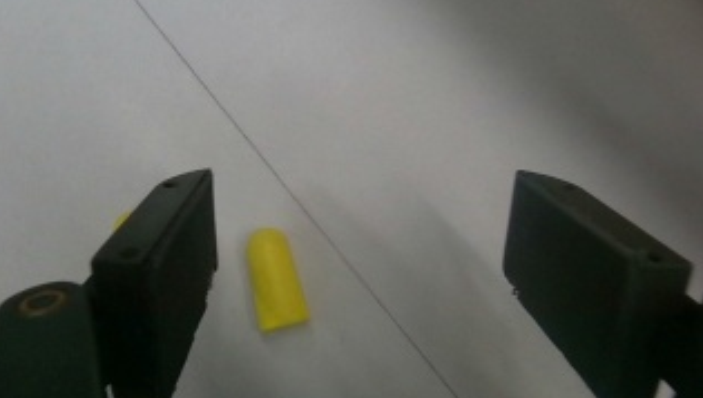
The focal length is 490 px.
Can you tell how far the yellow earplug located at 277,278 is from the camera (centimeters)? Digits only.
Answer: 11.5
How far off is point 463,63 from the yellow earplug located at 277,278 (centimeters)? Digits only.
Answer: 8.2
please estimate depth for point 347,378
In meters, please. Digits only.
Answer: 0.123
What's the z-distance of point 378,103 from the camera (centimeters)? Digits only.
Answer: 13.8
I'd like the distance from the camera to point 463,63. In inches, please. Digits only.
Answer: 5.6
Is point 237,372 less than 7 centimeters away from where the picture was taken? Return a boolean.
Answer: false
